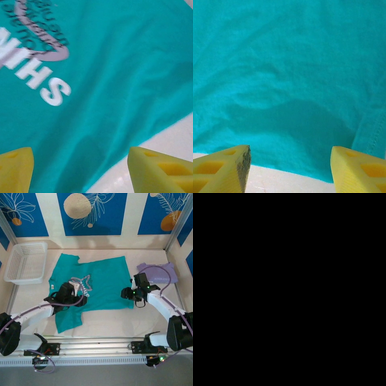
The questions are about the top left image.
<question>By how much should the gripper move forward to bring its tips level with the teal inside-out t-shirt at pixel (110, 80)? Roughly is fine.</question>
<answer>Around 13 centimeters forward.</answer>
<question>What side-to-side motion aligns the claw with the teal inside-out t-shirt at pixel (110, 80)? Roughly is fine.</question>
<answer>It's 4 centimeters to the right.</answer>
